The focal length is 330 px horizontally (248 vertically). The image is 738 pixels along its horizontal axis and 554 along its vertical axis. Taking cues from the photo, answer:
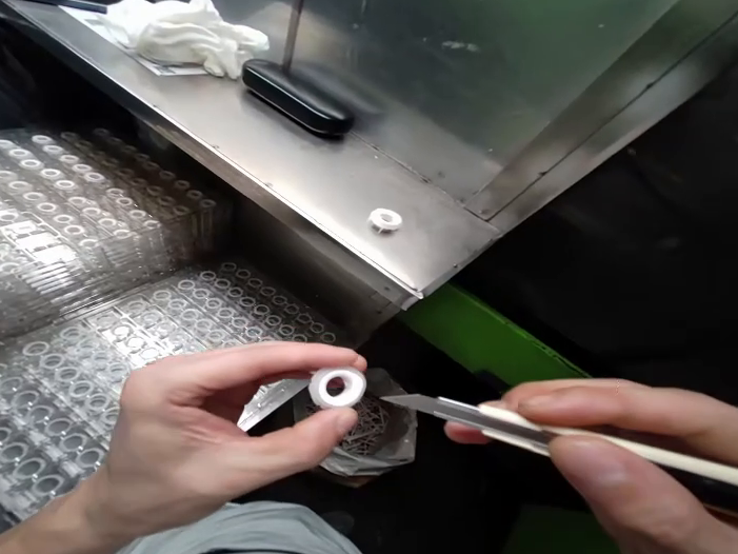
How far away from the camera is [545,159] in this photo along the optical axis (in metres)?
0.28

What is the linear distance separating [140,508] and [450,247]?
0.28 m

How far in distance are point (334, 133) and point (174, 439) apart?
0.35m

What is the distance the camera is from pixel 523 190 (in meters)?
0.29

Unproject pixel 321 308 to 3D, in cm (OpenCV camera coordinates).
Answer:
(-8.9, 7.8, 59.4)

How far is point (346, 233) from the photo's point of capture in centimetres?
25.2

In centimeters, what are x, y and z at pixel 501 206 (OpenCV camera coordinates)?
(11.5, -8.0, 31.1)

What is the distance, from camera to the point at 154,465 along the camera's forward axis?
0.342ft

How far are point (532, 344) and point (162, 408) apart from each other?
22.34 inches

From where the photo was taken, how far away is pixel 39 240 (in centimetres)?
40.2

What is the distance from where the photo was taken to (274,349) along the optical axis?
5.15 inches

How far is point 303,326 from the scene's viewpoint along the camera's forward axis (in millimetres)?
587

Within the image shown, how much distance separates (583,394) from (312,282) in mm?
525

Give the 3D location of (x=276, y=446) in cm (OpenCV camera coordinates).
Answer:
(-3.5, 8.5, 11.4)

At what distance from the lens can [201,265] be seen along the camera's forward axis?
0.59 m

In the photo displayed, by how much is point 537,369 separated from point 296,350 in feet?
1.87

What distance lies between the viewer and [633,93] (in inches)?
9.03
